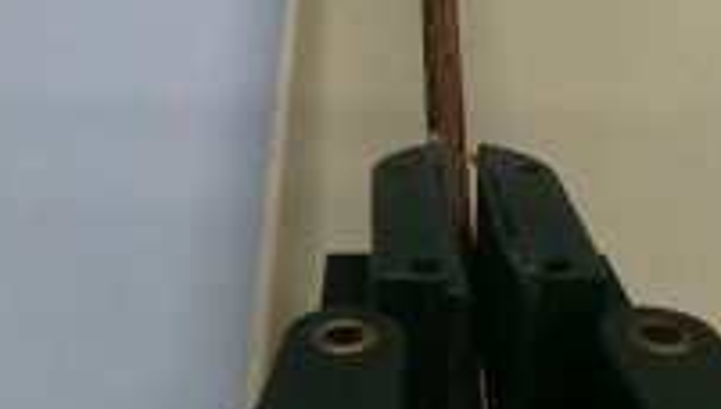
1. Give me the range from the camera to pixel <220, 19>. Tell me briefly.
Approximately 16.9 centimeters.
2. Give me the range from the camera to pixel <582, 105>. Tell me briefly.
Approximately 15.5 centimeters.
3. Give me the range from the camera to pixel <478, 141>. Tell me briefly.
Approximately 14.7 centimeters.
4. Give me the range from the camera to pixel <238, 55>. Tell me briefly.
Approximately 16.3 centimeters.
5. Give me the range from the camera to pixel <163, 245>. Tell me briefly.
Approximately 13.5 centimeters.
6. Give me the range from the camera to pixel <367, 123>. Tell me briefly.
Approximately 15.0 centimeters.
7. 30 centimeters: is pixel <145, 299> farther than that from the camera? Write 1 for yes and 0 for no.
0
8. Pixel <367, 123> to pixel <220, 19>, how far? Tell me briefly.
Close to 4.5 centimeters.
